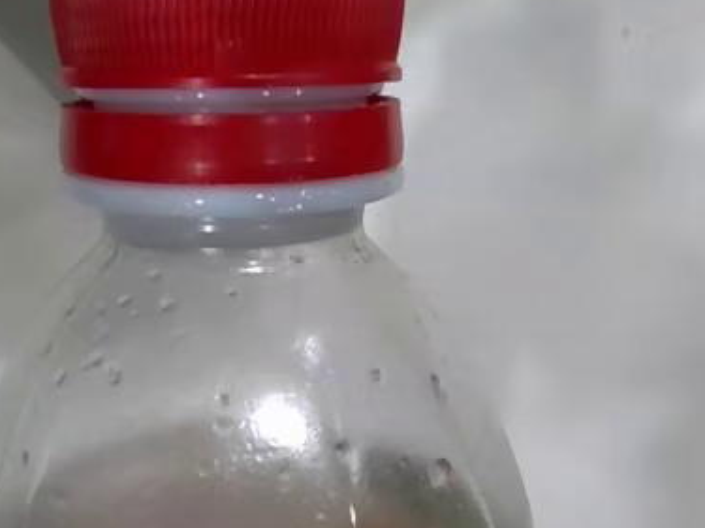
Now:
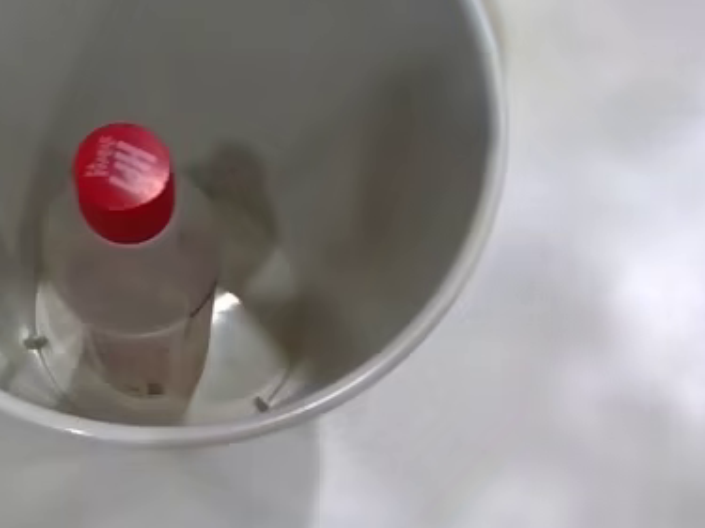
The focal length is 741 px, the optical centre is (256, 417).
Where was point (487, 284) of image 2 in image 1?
[551, 55]
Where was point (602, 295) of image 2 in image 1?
[678, 104]
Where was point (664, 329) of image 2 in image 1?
out of view
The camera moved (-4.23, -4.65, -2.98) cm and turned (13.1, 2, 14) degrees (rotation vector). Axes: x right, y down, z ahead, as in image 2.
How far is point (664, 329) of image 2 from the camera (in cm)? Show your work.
Match in image 1: out of view, so can't triangulate
Depth ≈ 47.1 cm
